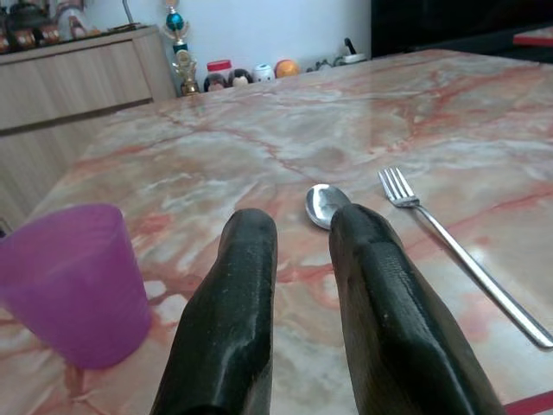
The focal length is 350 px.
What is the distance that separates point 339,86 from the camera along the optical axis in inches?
28.79

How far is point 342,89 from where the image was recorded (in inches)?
27.44

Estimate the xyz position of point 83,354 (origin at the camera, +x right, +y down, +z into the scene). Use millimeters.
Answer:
(-111, 83, 198)

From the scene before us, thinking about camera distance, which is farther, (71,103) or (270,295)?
(71,103)

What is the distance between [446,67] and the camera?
2.428 ft

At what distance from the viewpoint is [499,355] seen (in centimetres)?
17.8

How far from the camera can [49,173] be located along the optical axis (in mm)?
1027

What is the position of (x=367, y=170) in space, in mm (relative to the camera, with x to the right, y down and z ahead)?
(93, -39, 370)

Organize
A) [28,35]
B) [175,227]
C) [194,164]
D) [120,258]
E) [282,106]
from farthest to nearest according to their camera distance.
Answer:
[28,35] → [282,106] → [194,164] → [175,227] → [120,258]

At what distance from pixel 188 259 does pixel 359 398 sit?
0.232 metres

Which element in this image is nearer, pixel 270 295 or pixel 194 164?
pixel 270 295

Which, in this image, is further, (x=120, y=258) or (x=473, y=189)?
(x=473, y=189)

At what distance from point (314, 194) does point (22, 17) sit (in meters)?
1.039

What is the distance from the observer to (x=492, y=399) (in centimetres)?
5.2

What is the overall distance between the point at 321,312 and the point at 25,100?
104.2cm

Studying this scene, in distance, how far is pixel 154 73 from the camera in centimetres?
104.1

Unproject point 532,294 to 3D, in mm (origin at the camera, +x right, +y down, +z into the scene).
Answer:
(148, 50, 204)

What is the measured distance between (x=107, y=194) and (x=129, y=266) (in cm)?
27.1

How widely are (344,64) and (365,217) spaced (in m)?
1.599

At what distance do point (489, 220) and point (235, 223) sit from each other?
0.244m

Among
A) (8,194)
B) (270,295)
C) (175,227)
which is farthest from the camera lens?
(8,194)

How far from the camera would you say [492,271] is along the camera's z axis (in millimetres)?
224

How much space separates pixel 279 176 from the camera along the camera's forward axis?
0.393 meters
